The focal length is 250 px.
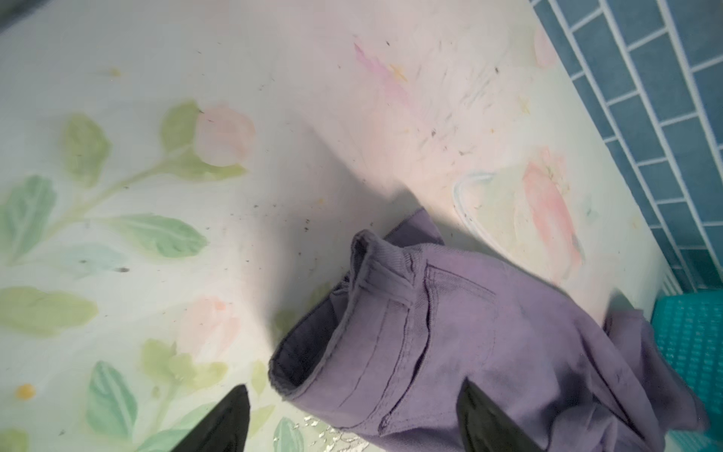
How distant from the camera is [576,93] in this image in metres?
0.390

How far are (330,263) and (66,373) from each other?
17.4cm

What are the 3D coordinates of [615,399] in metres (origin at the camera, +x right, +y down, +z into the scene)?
(0.357, 0.198, 0.342)

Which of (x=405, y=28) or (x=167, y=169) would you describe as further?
(x=405, y=28)

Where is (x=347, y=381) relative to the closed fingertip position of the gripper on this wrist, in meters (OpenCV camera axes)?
(-0.003, 0.023, 0.050)

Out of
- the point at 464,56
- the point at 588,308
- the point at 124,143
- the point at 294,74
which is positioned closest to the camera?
the point at 124,143

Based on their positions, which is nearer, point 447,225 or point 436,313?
point 436,313

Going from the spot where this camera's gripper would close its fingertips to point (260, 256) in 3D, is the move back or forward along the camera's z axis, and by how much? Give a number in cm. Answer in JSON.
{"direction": "forward", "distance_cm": 10.1}

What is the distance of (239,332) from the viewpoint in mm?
188

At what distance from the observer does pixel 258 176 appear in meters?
0.195

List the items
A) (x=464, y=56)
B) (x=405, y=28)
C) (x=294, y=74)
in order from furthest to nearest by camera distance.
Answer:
1. (x=464, y=56)
2. (x=405, y=28)
3. (x=294, y=74)

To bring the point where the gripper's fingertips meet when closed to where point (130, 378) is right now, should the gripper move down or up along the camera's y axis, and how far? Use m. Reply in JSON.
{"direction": "down", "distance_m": 0.030}

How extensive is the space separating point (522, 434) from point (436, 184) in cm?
23.0

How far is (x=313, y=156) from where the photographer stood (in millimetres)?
213

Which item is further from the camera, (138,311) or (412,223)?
(412,223)

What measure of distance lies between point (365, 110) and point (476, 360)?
0.247m

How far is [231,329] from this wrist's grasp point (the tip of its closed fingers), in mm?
128

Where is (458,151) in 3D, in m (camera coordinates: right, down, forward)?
(0.117, -0.093, 0.282)

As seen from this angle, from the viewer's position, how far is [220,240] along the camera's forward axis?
18.4 cm

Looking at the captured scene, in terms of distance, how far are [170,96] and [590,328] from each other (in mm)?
519

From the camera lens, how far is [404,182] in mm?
250

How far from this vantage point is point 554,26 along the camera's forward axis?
360mm

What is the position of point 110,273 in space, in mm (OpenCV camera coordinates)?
(-153, 18, 159)

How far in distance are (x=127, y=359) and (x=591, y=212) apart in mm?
588

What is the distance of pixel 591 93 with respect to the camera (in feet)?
1.303

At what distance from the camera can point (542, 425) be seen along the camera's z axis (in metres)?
0.291

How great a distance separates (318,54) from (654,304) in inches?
29.22
